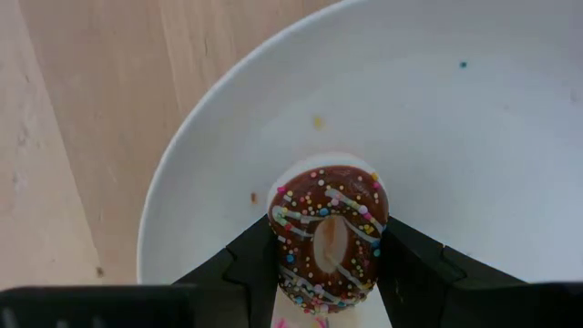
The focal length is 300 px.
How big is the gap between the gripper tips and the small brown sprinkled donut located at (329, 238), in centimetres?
2.4cm

